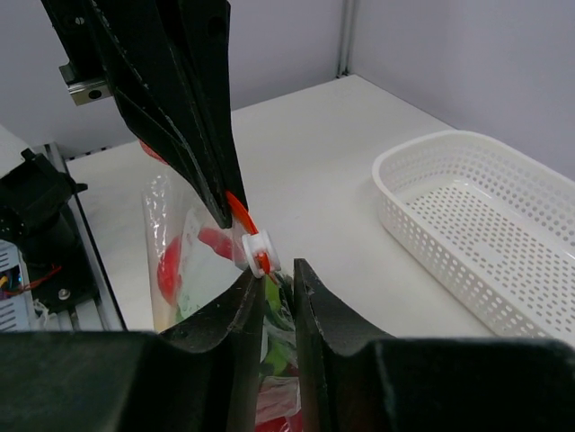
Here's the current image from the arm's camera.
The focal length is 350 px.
The image puts the white slider at (x=257, y=249) at a depth of 5.3 inches.
Between point (x=529, y=119) and point (x=183, y=89), the one more in the foreground is point (x=183, y=89).
The distance separating the white slider at (x=257, y=249) and point (x=181, y=18) is roughly 3.4 inches.
Point (x=181, y=18) sits 4.8 inches from the camera.
